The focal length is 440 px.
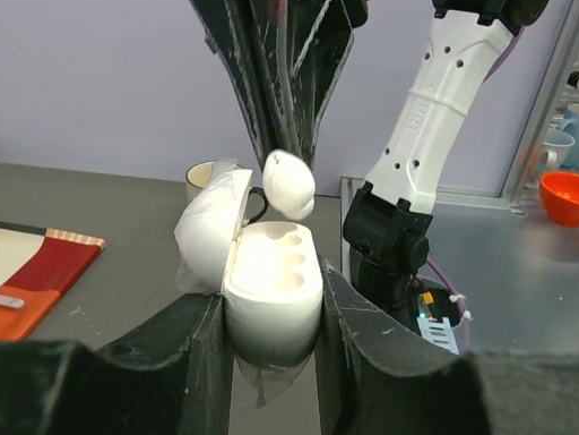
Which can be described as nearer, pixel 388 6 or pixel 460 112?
pixel 460 112

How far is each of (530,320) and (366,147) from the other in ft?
1.240

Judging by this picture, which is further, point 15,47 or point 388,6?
point 15,47

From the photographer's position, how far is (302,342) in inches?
4.05

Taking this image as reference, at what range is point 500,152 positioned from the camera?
0.763m

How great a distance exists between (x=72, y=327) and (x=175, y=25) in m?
0.488

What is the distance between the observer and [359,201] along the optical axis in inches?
19.14

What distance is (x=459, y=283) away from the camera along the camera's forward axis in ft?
1.972

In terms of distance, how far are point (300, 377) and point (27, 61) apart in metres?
0.715

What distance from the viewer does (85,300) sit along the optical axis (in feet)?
1.717

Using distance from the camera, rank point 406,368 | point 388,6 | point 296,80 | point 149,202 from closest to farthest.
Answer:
point 406,368 → point 296,80 → point 388,6 → point 149,202

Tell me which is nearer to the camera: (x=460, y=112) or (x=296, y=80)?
(x=296, y=80)

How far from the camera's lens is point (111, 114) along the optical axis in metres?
0.795

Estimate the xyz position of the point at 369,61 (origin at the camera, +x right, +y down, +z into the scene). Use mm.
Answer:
(127, -249, 706)

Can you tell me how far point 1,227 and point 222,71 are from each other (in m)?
0.414

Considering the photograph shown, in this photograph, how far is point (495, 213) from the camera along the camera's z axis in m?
0.757

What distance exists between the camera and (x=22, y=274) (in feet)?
1.793

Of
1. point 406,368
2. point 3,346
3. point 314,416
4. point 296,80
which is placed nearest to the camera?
point 3,346

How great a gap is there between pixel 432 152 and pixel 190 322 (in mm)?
397

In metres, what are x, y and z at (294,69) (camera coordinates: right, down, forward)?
(0.002, -0.052, 0.156)

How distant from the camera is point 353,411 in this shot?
0.087 metres

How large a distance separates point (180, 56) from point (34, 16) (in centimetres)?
25.6

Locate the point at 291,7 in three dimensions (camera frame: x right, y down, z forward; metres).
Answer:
(0.001, -0.080, 0.166)
